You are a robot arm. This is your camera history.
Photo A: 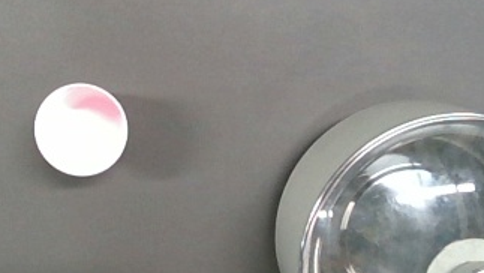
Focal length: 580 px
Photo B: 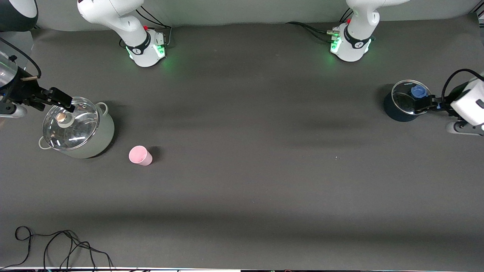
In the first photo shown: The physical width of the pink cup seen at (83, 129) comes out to 79 millimetres.
